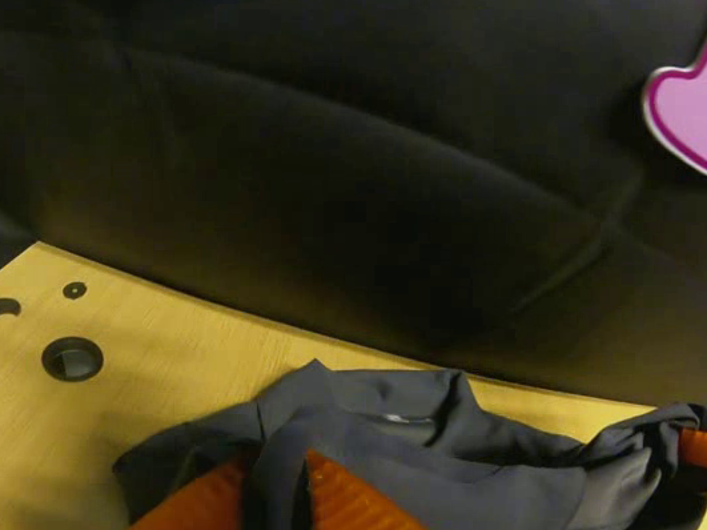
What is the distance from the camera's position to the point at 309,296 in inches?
13.91

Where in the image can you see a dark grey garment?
[454,454]

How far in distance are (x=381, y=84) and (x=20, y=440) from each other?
34.5 centimetres

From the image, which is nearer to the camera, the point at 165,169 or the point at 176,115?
the point at 176,115

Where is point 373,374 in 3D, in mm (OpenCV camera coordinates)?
(21, 114, 381)

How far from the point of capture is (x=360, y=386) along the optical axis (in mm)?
365

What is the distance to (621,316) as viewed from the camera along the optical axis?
32.5 cm

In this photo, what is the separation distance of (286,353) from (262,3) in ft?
1.071

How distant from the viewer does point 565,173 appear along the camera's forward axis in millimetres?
233

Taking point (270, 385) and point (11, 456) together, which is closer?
point (11, 456)

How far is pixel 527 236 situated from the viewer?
0.893 feet

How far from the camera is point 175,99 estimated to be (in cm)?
21.8

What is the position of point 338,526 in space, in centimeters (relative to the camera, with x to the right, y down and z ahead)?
(0.0, 7.4, 8.8)

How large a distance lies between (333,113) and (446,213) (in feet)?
0.330

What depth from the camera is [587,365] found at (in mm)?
395

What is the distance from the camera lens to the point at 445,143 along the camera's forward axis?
0.229m

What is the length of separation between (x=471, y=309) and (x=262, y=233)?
18.1 cm

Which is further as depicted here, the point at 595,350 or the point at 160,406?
the point at 595,350
